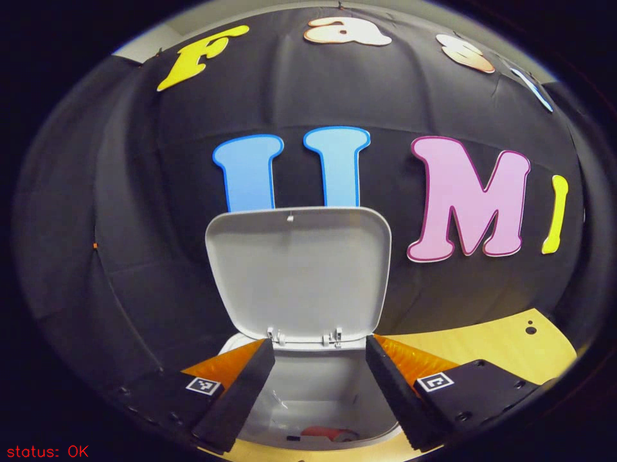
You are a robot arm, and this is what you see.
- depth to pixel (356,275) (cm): 21
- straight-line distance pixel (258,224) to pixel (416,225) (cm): 33
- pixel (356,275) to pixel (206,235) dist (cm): 17
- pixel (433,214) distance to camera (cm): 37
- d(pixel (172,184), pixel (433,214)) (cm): 63
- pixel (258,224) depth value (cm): 19
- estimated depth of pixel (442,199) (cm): 35
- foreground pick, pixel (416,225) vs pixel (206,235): pixel (206,235)
